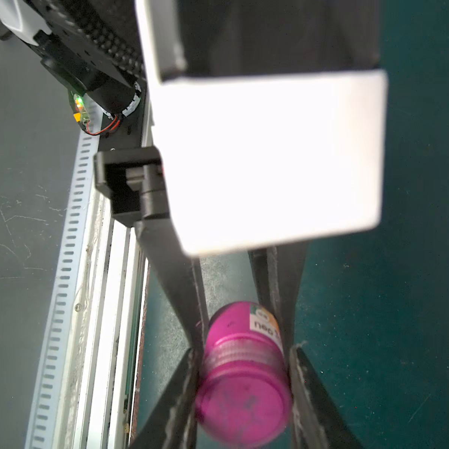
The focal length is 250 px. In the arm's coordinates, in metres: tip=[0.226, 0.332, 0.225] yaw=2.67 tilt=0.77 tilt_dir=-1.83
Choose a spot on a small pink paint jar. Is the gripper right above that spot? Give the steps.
Small pink paint jar: pixel (244, 393)
Spot straight below the gripper: (239, 362)
Error right in the picture ≈ 0.004 m
Error up in the picture ≈ -0.006 m
Picture right, in the arm's axes = (cos(yaw), sin(yaw)) = (cos(2.67), sin(2.67)) = (-0.891, 0.454)
Picture up, in the arm's axes = (-sin(yaw), cos(yaw)) = (-0.454, -0.891)
Move = error right * picture right + error up * picture up = 0.004 * (-0.891, 0.454) + (-0.006) * (-0.454, -0.891) = (-0.001, 0.007) m
Goal = tip + move = (0.226, 0.332) + (-0.001, 0.007) = (0.225, 0.339) m
Length of the move = sqrt((-0.001)^2 + 0.007^2) = 0.007 m
Lined up (within 0.02 m)? 0.007 < 0.02, so yes
